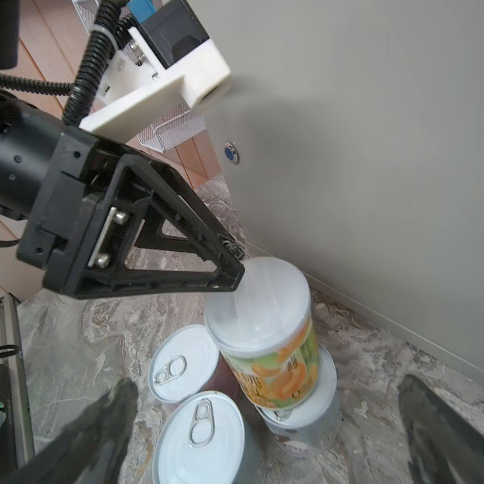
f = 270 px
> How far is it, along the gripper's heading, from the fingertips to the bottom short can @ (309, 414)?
6.4 centimetres
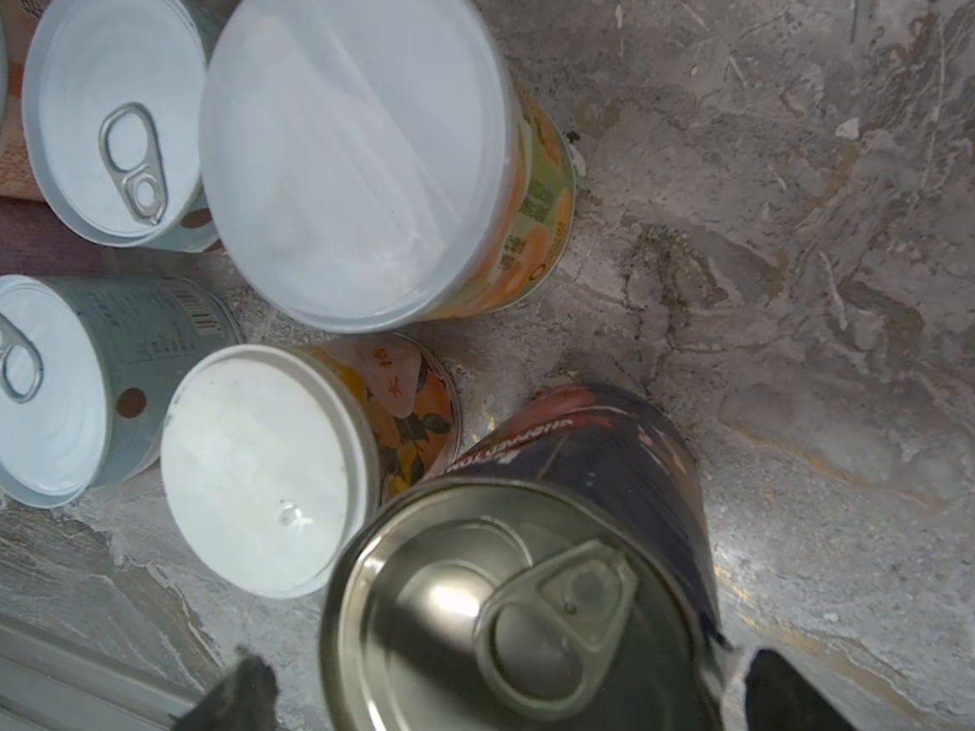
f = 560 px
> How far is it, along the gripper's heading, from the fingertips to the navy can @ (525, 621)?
0.6 centimetres
